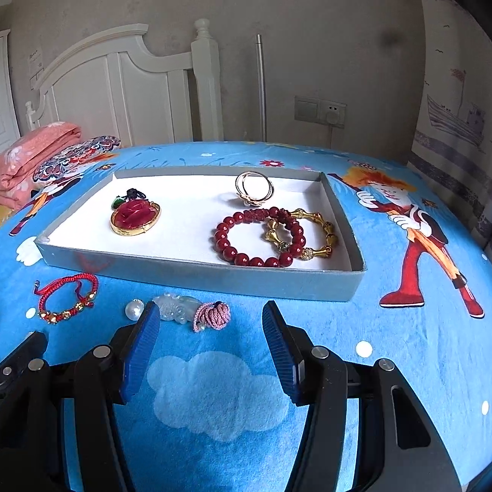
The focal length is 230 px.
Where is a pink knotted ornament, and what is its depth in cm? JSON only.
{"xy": [213, 315], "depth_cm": 13.7}
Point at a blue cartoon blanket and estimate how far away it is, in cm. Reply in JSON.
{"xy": [224, 397], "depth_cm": 11.2}
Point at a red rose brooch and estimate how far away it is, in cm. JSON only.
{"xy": [135, 217], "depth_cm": 22.9}
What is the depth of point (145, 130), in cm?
89.0
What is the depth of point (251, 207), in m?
0.251
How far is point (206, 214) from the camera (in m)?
0.248
